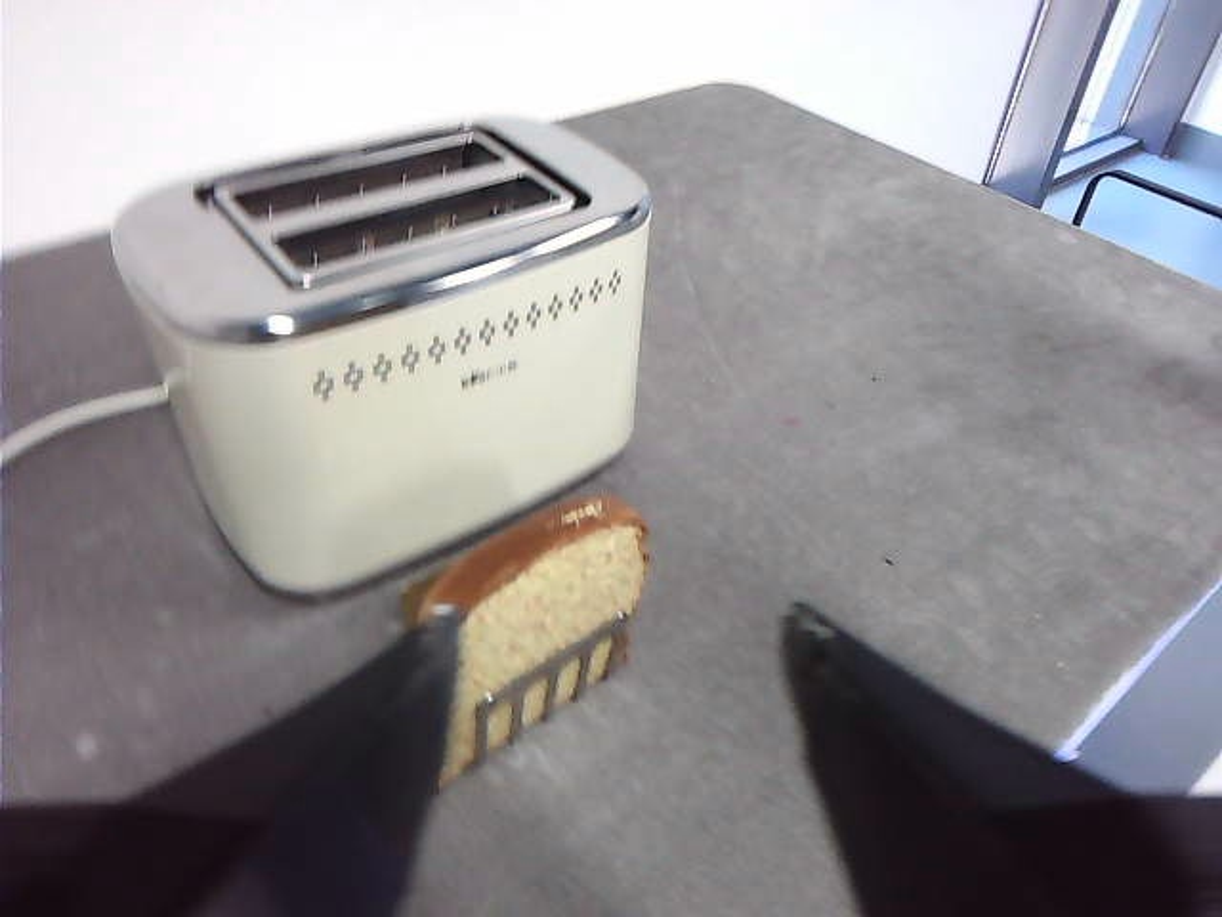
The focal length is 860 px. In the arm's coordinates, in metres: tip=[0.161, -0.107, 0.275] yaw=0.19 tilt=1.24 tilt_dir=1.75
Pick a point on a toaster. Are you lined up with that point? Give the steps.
Toaster: pixel (392, 325)
Going straight down, the gripper lands: below the picture
Error right in the picture ≈ -0.098 m
Error up in the picture ≈ 0.242 m
Picture right, in the arm's axes = (cos(yaw), sin(yaw)) = (cos(0.19), sin(0.19)) = (0.982, 0.189)
Picture up, in the arm's axes = (-sin(yaw), cos(yaw)) = (-0.189, 0.982)
Move = error right × picture right + error up × picture up = -0.098 × (0.982, 0.189) + 0.242 × (-0.189, 0.982) = (-0.142, 0.219) m
Target = tip + move = (0.161, -0.107) + (-0.142, 0.219) = (0.019, 0.112) m
Distance to move = √((-0.142)² + 0.219²) = 0.261 m
Lined up (within 0.02 m)? 0.261 ≥ 0.02, so no
